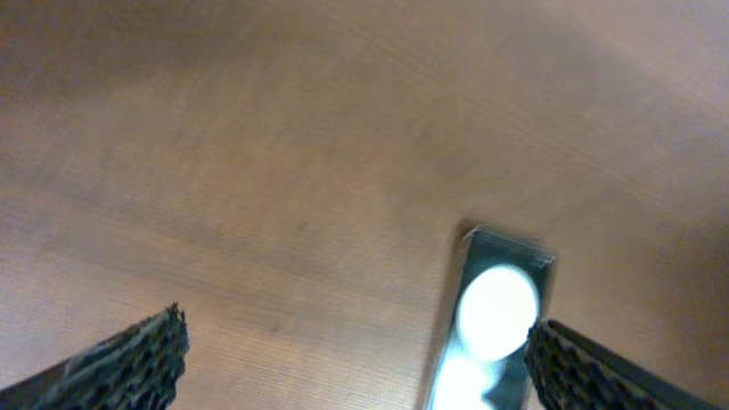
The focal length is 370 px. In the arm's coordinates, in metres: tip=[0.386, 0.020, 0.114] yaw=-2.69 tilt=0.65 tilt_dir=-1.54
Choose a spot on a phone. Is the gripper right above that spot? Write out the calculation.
Phone: at (476, 377)
Spot straight below the gripper: (299, 291)
Error right in the picture ≈ 0.114 m
Error up in the picture ≈ -0.056 m
Picture right, in the arm's axes = (cos(yaw), sin(yaw)) = (cos(-2.69), sin(-2.69)) = (-0.900, -0.436)
Picture up, in the arm's axes = (-sin(yaw), cos(yaw)) = (0.436, -0.900)
Move = error right × picture right + error up × picture up = 0.114 × (-0.900, -0.436) + (-0.056) × (0.436, -0.900) = (-0.127, 0.001) m
Goal = tip + move = (0.386, 0.020) + (-0.127, 0.001) = (0.259, 0.021) m
Distance to move = √((-0.127)² + 0.001²) = 0.127 m
Lined up (within 0.02 m)? 0.127 ≥ 0.02, so no
